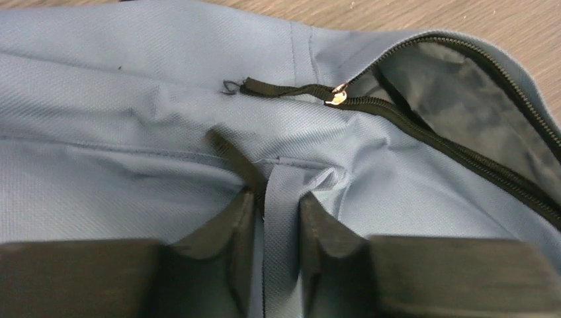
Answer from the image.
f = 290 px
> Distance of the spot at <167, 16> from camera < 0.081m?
No
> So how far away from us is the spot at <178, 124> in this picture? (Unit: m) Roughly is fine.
About 0.15m
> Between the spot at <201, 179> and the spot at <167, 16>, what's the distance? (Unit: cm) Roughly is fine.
About 9cm
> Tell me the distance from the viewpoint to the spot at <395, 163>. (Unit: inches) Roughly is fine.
About 7in
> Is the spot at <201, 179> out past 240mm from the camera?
No
